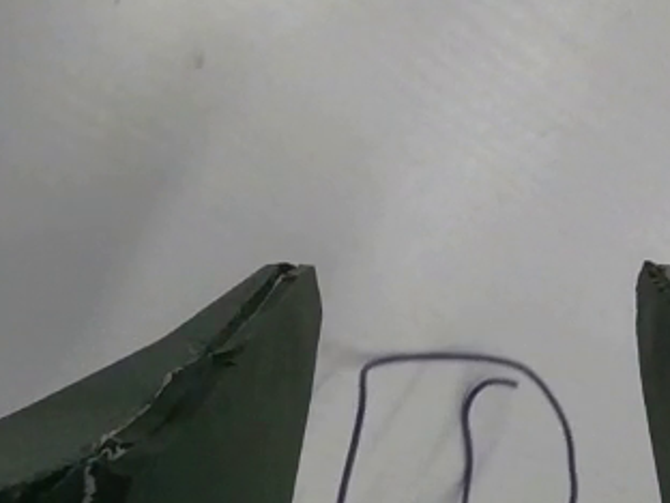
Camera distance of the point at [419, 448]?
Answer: 28.3 cm
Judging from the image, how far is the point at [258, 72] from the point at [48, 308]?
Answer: 7.8 cm
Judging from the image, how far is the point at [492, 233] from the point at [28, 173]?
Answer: 12.3 cm
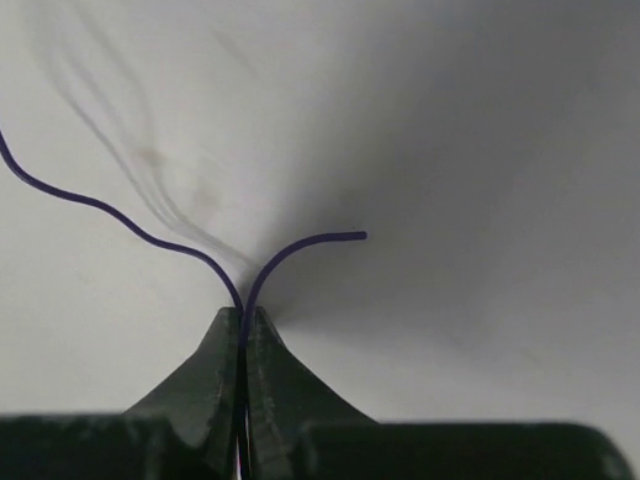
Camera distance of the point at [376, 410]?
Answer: 16.0 cm
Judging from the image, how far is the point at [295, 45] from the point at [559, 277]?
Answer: 6.9 cm
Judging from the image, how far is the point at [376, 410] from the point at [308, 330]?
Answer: 3.6 cm
